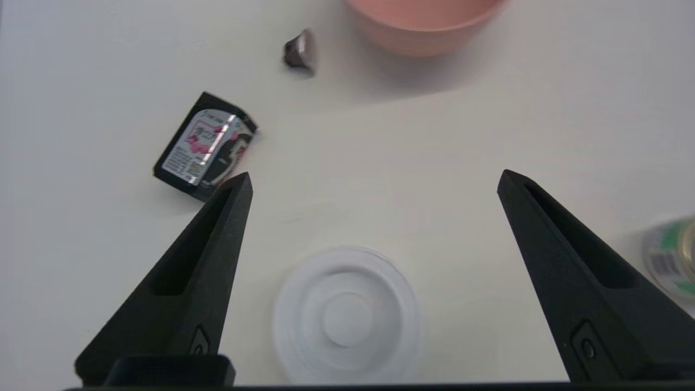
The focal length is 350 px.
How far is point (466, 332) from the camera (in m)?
0.266
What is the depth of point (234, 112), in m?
0.278
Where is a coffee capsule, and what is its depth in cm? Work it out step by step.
Pixel: (301, 48)
Endpoints: (284, 51), (315, 51)
Size in pixels = 315 - 284 = 31 px
True size ~ 2.8 cm
Depth = focal length * true size / size in pixels = 350 * 2.8 / 31 = 31.6 cm
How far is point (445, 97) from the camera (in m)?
0.315
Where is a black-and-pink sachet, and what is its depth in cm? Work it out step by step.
Pixel: (205, 144)
Endpoints: (179, 190), (235, 105)
Size in pixels = sqrt((235 - 179)**2 + (190 - 105)**2) = 102 px
True size ~ 7.9 cm
Depth = focal length * true size / size in pixels = 350 * 7.9 / 102 = 27.1 cm
